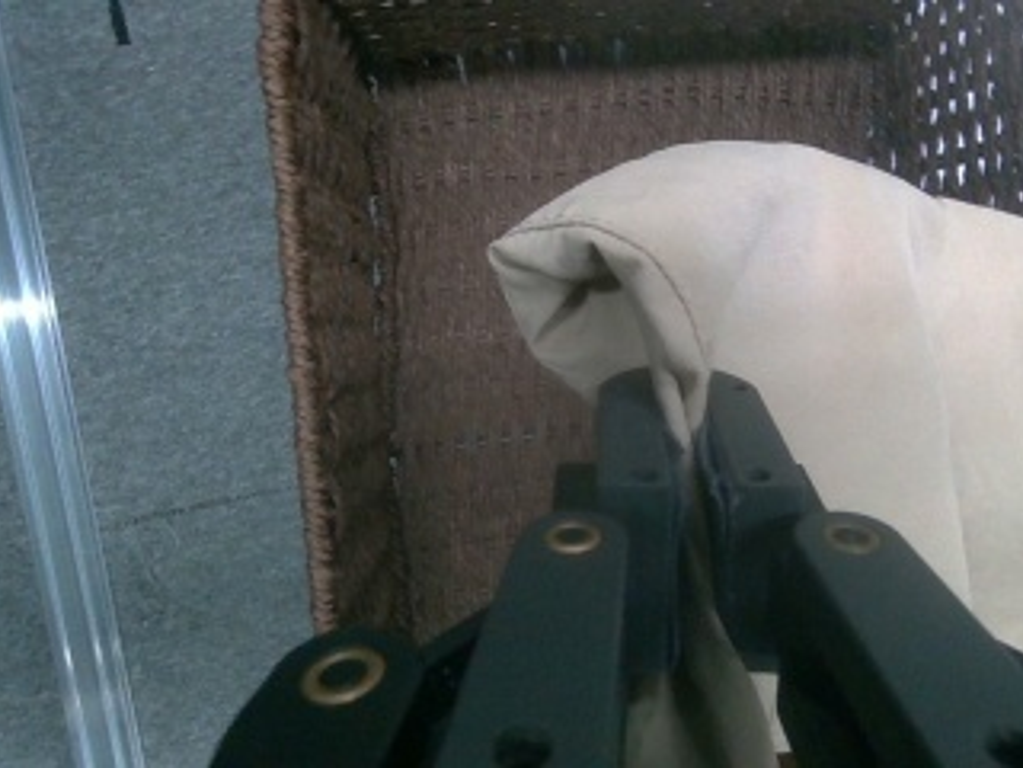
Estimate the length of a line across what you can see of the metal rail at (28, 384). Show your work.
True size ≈ 8.9 cm
Opposite edges: (2, 390), (68, 377)
Size in the image = √((68 - 2)² + (390 - 377)²) = 67 px
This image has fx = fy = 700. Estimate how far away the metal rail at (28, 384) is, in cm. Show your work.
Distance = focal length × true size / size in the image = 700 × 8.9 / 67 = 93.0 cm
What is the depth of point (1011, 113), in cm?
25.1
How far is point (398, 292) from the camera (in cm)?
32.9
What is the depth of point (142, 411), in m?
0.964
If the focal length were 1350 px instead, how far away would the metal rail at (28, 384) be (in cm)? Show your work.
Distance = focal length × true size / size in the image = 1350 × 8.9 / 67 = 179.3 cm
